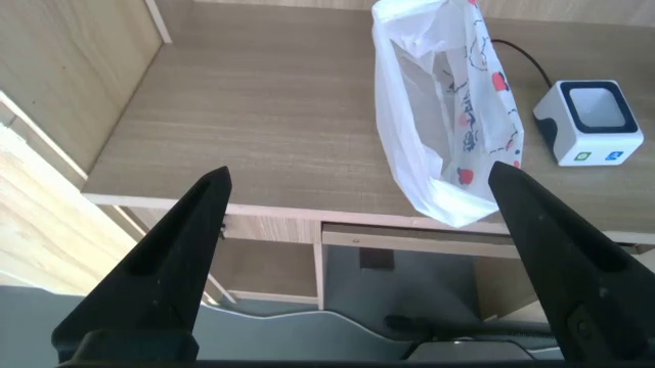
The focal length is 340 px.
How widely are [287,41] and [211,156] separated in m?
0.29

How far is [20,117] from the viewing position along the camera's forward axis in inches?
14.32

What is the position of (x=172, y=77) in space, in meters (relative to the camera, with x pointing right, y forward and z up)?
(-0.256, 0.560, 0.191)

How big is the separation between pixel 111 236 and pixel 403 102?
20.97 inches

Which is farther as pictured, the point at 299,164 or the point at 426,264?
the point at 426,264

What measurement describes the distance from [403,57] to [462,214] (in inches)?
12.71

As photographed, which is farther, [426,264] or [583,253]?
[426,264]

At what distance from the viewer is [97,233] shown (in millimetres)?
579

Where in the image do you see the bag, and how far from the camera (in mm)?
(449, 112), 526 mm

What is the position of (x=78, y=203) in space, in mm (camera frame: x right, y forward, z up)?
(-359, 488, -18)

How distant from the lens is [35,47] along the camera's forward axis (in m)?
0.37

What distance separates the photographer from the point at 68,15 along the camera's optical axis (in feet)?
1.34

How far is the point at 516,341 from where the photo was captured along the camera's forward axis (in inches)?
39.62

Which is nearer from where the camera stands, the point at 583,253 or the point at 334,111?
the point at 583,253

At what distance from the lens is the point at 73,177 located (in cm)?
44.2

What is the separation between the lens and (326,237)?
0.54 m

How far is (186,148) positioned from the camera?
0.48m

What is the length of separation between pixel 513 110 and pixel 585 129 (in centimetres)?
12.3
